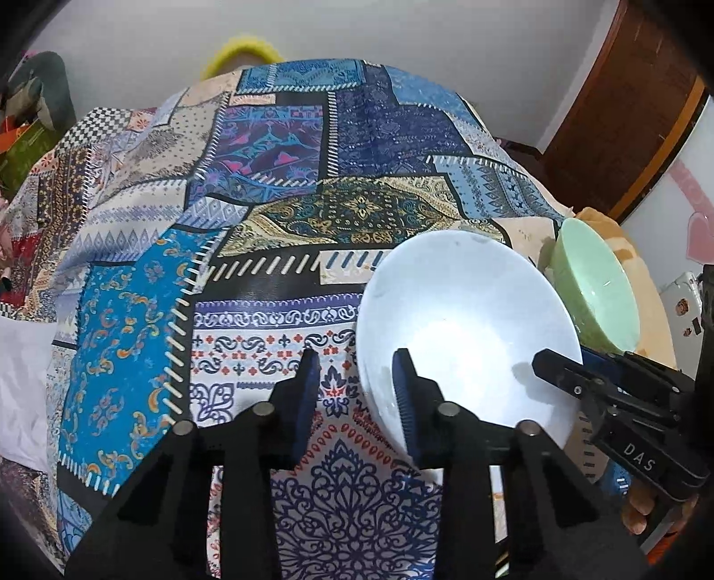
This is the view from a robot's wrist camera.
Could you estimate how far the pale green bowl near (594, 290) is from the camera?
8.5 inches
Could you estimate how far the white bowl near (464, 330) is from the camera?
6.6 inches
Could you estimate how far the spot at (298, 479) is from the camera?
4.8 inches
